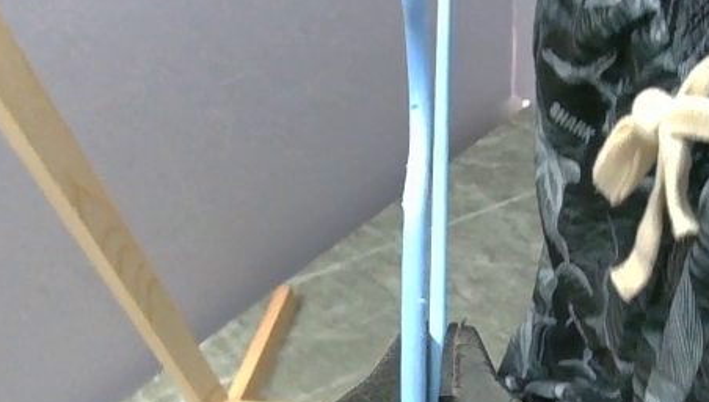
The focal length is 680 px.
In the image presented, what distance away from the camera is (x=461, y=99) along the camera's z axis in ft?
2.49

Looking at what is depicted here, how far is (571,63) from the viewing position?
0.30m

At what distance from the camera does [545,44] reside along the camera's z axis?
0.33 meters

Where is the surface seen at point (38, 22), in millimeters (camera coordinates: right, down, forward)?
(-189, -107, 462)

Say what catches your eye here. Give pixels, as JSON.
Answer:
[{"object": "blue hanger", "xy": [422, 197]}]

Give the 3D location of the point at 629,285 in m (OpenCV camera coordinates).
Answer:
(0.102, 0.031, 0.238)

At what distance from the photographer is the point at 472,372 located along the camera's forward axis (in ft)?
0.34

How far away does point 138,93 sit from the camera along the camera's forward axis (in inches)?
20.46

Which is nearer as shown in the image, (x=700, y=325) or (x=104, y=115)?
(x=700, y=325)

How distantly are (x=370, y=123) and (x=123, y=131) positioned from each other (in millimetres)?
234

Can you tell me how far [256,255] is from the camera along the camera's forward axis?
2.115 feet

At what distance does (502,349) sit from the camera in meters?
0.55

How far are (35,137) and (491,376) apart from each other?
296 mm

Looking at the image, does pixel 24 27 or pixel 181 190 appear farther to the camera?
pixel 181 190

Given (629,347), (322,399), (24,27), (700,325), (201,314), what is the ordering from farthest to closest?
(201,314), (322,399), (24,27), (629,347), (700,325)

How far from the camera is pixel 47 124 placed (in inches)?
13.75

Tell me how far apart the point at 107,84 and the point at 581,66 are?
0.34m

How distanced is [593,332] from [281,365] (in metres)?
0.32
